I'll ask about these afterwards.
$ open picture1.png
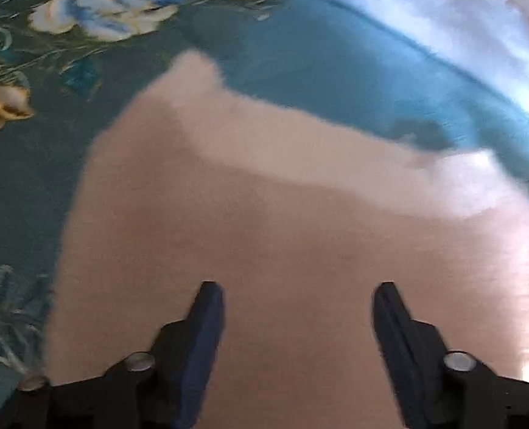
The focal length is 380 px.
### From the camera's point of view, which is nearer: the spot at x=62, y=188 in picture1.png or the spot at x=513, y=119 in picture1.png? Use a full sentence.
Weighing the spot at x=62, y=188 in picture1.png against the spot at x=513, y=119 in picture1.png for camera distance, the nearer is the spot at x=62, y=188 in picture1.png.

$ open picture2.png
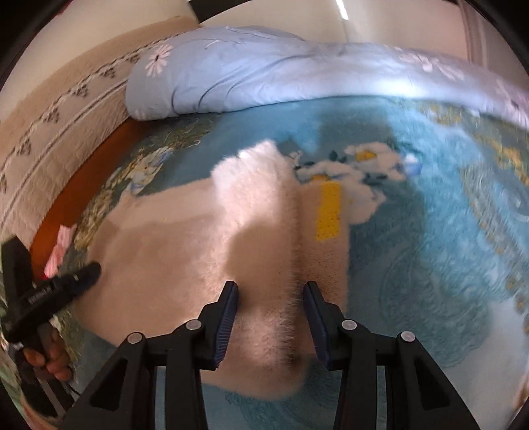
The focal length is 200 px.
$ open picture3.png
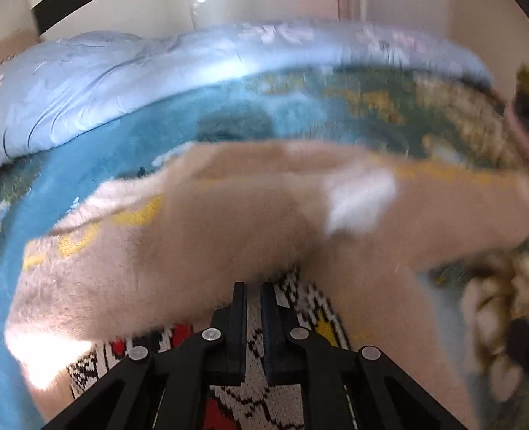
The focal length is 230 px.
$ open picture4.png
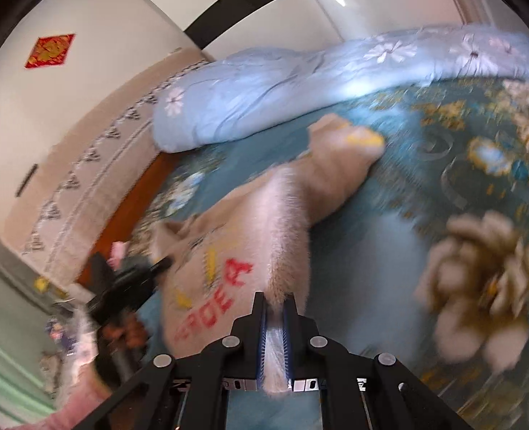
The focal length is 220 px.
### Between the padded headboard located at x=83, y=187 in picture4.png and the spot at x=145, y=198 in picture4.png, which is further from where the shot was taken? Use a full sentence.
Between the spot at x=145, y=198 in picture4.png and the padded headboard located at x=83, y=187 in picture4.png, the object deeper in the scene is the spot at x=145, y=198 in picture4.png.

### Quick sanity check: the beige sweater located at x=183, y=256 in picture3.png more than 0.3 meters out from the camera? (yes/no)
no

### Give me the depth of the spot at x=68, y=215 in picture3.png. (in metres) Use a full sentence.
The estimated depth of the spot at x=68, y=215 in picture3.png from the camera is 0.178 meters.

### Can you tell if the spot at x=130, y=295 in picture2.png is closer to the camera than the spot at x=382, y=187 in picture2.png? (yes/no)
yes

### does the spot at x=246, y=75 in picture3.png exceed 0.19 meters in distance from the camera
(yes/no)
yes

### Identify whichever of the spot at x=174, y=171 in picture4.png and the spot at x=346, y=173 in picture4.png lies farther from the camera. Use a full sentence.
Between the spot at x=174, y=171 in picture4.png and the spot at x=346, y=173 in picture4.png, the greater distance from the camera belongs to the spot at x=174, y=171 in picture4.png.

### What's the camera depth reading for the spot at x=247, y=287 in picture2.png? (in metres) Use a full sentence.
From where the picture was taken, the spot at x=247, y=287 in picture2.png is about 0.122 meters away.

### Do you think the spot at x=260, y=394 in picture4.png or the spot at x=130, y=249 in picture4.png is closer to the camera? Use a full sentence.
From the camera's viewpoint, the closer of the spot at x=260, y=394 in picture4.png and the spot at x=130, y=249 in picture4.png is the spot at x=260, y=394 in picture4.png.

